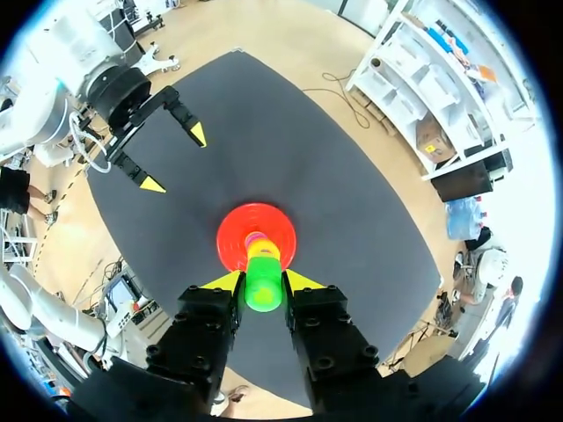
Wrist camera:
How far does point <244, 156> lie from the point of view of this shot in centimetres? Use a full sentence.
From where the picture was taken, point <244, 156> is about 42.6 cm away.
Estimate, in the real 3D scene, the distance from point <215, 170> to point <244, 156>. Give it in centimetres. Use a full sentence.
Measured in 3D, the distance from point <215, 170> to point <244, 156> is 7.6 cm.
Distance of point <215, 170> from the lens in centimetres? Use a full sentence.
Along the camera's viewing axis, point <215, 170> is 41.5 cm out.
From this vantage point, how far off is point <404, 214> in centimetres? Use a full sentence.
The estimated depth of point <404, 214> from the camera is 45.0 cm.
